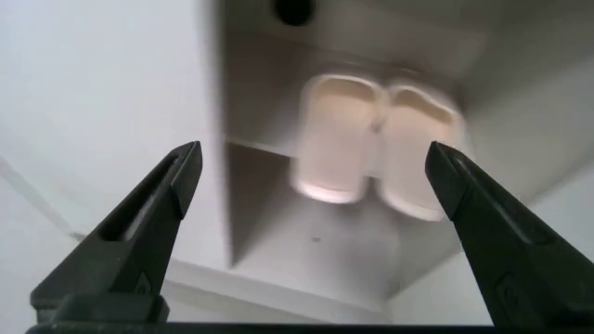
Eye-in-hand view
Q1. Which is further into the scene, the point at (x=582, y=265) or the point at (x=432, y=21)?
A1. the point at (x=432, y=21)

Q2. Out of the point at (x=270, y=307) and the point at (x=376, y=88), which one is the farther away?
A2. the point at (x=270, y=307)

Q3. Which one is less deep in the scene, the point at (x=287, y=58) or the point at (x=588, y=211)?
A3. the point at (x=588, y=211)

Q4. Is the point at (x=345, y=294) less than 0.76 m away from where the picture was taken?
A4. yes

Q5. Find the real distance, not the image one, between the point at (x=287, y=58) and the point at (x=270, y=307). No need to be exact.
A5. 0.49 m

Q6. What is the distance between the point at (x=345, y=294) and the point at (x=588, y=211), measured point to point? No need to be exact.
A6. 0.38 m

